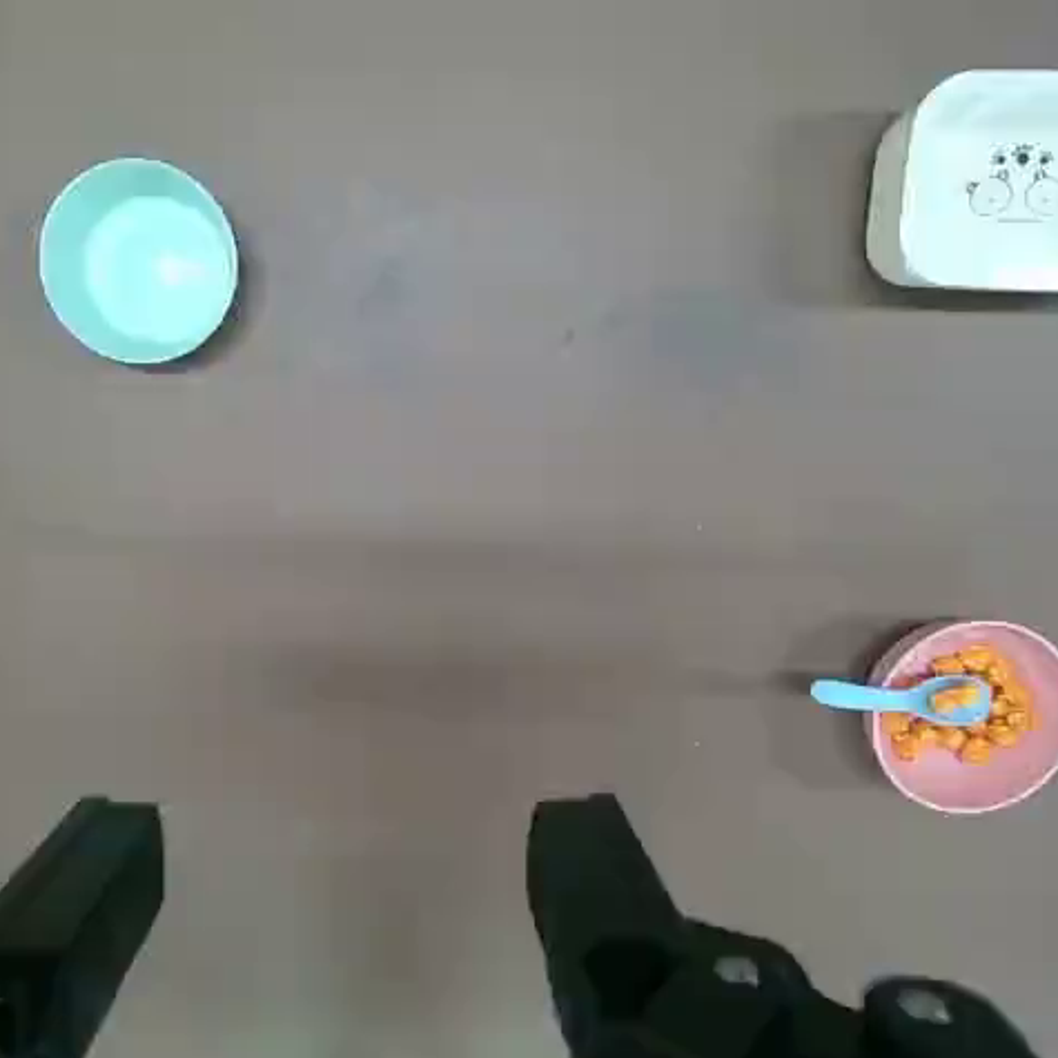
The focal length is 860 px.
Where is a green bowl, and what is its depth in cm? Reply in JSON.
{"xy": [139, 261], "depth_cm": 55.6}
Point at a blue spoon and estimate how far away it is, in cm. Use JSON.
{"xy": [889, 696], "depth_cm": 55.7}
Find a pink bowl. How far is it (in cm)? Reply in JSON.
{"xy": [1032, 776], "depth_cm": 57.5}
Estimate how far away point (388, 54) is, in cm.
53.6
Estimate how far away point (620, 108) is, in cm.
54.4
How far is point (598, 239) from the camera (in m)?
0.559
